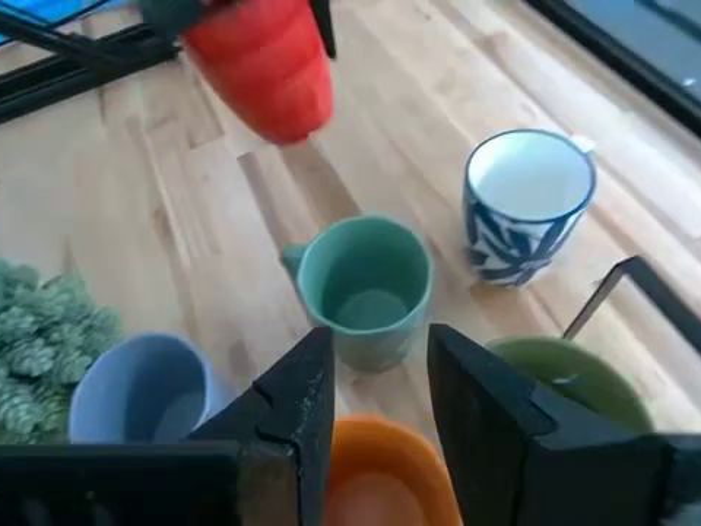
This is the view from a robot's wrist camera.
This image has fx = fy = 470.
Distance between the spot at x=256, y=263 and the spot at x=460, y=364 please
(in centimetres) Leave out the unit.
37.3
Distance between the spot at x=370, y=238 and the spot at x=257, y=203 please
(in centimetres) Leave out the unit.
17.6
Distance between the spot at x=332, y=306 and the spot at x=545, y=373 please
(in centimetres) Leave out the unit.
17.5
